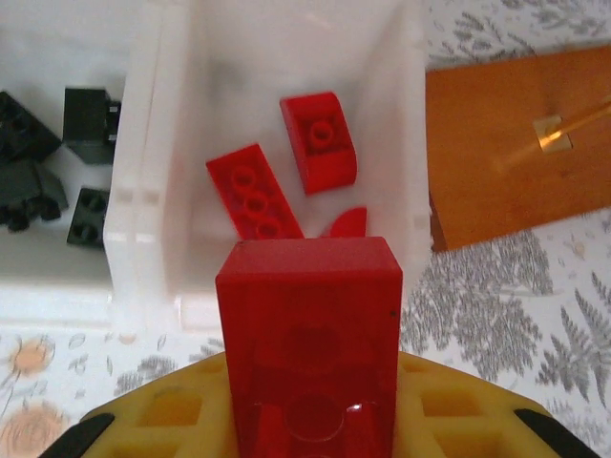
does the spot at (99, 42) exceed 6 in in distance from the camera yes
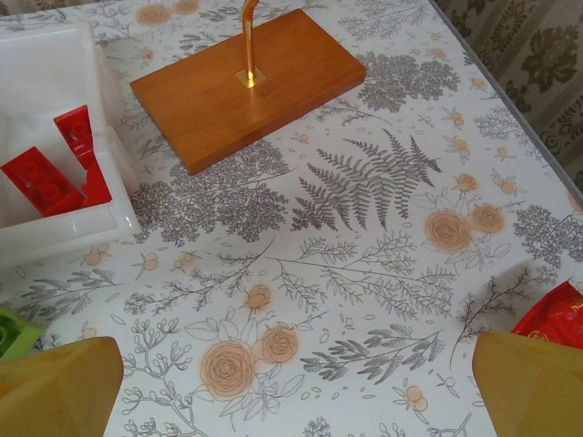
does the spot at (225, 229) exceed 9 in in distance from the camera yes
